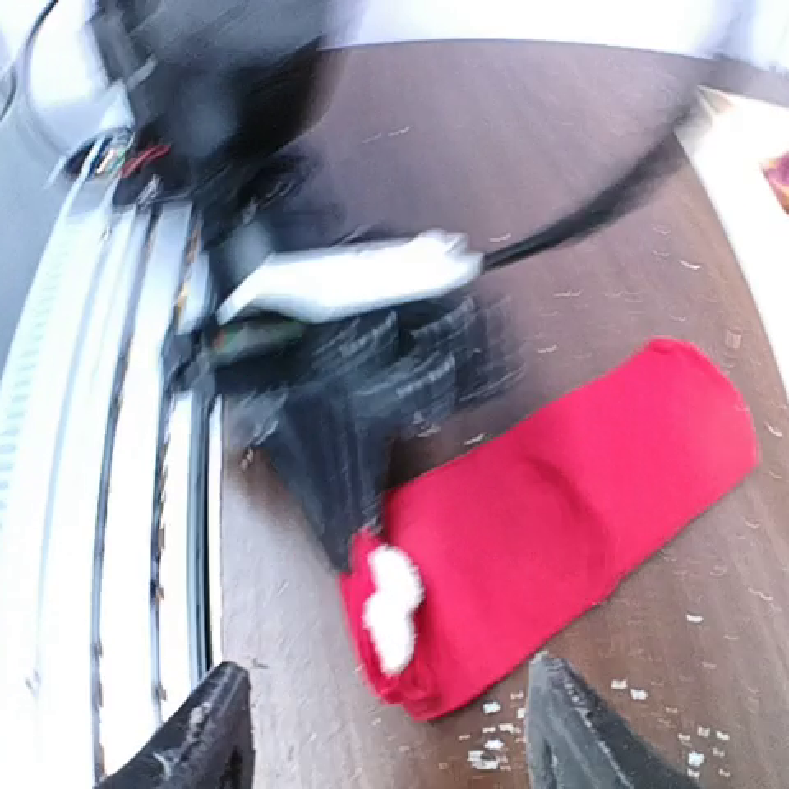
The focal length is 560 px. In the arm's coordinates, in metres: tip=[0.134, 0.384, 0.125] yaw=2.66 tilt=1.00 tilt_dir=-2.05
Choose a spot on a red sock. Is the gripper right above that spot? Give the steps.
Red sock: at (523, 533)
Going straight down, the gripper lands at: (395, 707)
Error right in the picture ≈ 0.054 m
Error up in the picture ≈ 0.069 m
Picture right, in the arm's axes = (cos(yaw), sin(yaw)) = (cos(2.66), sin(2.66)) = (-0.886, 0.463)
Picture up, in the arm's axes = (-sin(yaw), cos(yaw)) = (-0.463, -0.886)
Move = error right × picture right + error up × picture up = 0.054 × (-0.886, 0.463) + 0.069 × (-0.463, -0.886) = (-0.080, -0.036) m
Target = tip + move = (0.134, 0.384) + (-0.080, -0.036) = (0.054, 0.348) m
Length of the move = √((-0.080)² + (-0.036)²) = 0.088 m
Lined up (within 0.02 m)? 0.088 ≥ 0.02, so no
